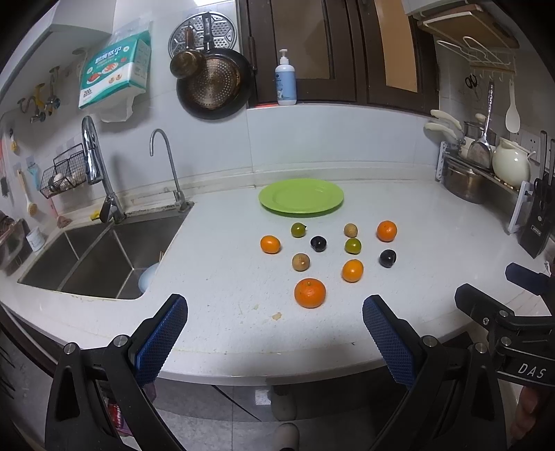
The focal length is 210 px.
Input: how far is the spot at [145, 205] from the spot at [310, 219] in real life
(Unit: centimeters) Just the number.
Output: 57.7
Input: how far is the spot at [440, 125] from the spot at [408, 113] in real life
(Unit: centimeters) Just the number.
Output: 12.7
Input: how far is the spot at [124, 301] from the spot at [210, 300] in real life
(Unit: centimeters) Just the number.
Output: 16.8
Input: Which sits closer to the camera, the spot at [225, 142] or the spot at [124, 301], in this frame?
Output: spot at [124, 301]
Input: Can you tell how far the spot at [440, 125] is from the camera? (Unit: centimeters) Just the number.
Output: 50.0
Input: please estimate depth for the spot at [145, 205]
(Unit: centimeters) Just the number.
Output: 65.8
Input: Out of the spot at [210, 300] and the spot at [310, 219], which one is the farther away?
Output: spot at [310, 219]
Input: What's the depth of the spot at [408, 113] in this frame? (Unit: centimeters) Just the number.
Output: 55.3
